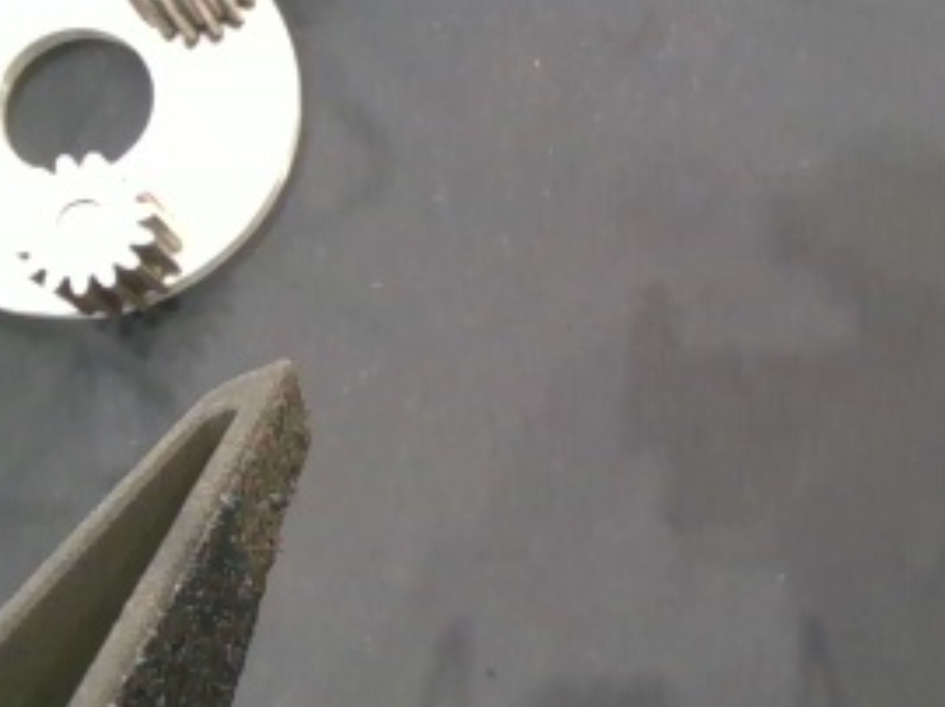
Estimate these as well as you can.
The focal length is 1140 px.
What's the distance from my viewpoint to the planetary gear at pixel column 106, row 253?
About 13.0 in.
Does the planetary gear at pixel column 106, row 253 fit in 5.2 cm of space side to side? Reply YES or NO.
YES.
